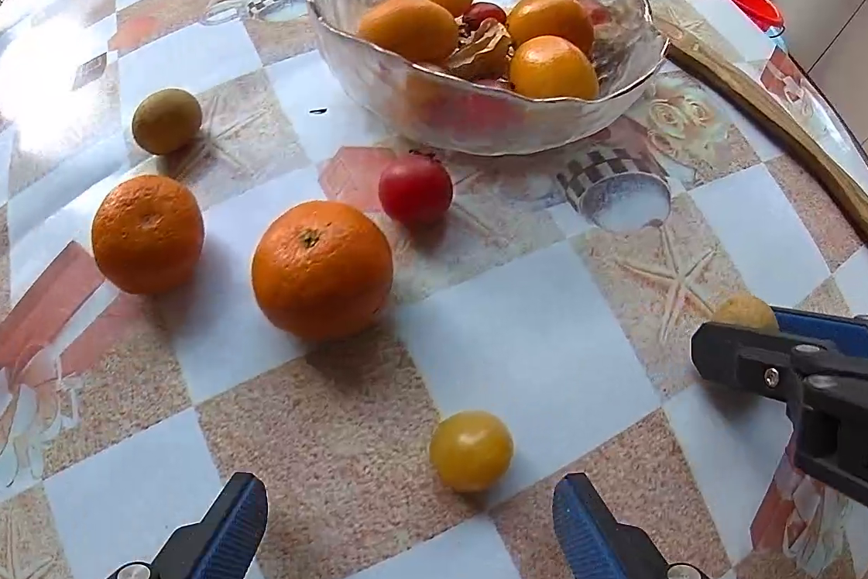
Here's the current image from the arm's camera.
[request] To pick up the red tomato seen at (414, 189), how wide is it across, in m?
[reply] 0.023
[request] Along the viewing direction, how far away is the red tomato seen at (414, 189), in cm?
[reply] 13.7
